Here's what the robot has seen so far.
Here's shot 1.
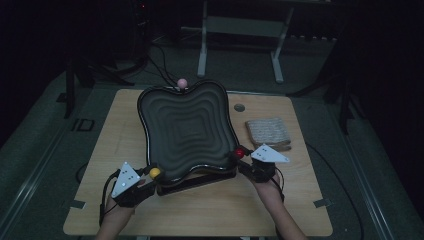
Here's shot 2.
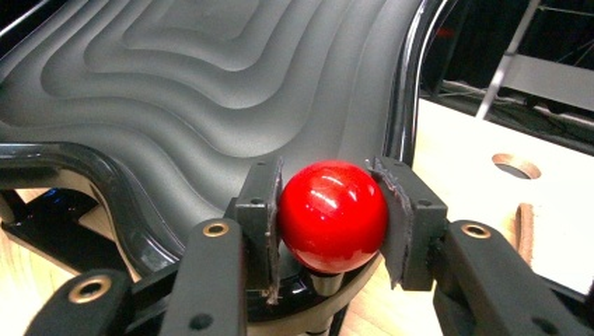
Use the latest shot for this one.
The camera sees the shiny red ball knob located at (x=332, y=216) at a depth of 8.0 centimetres.
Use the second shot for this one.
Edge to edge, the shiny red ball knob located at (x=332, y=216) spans 3.1 centimetres.
